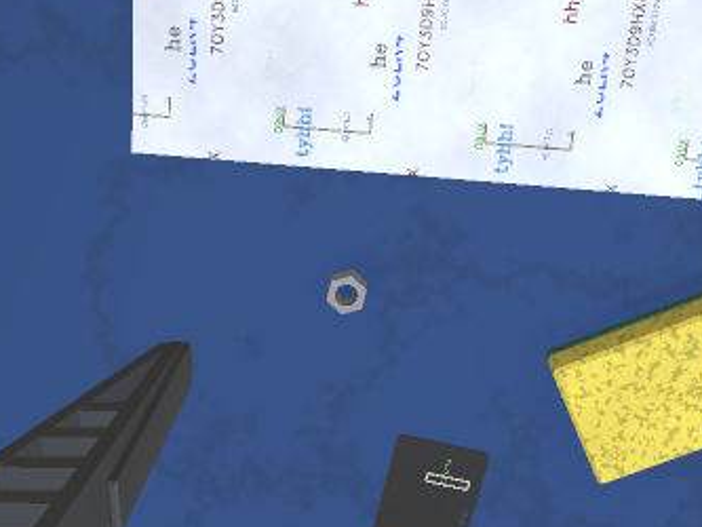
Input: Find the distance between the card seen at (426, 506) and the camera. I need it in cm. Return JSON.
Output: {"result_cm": 49.9}
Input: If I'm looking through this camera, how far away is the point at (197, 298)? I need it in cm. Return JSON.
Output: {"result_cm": 46.2}
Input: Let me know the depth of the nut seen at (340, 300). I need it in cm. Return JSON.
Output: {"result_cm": 45.2}
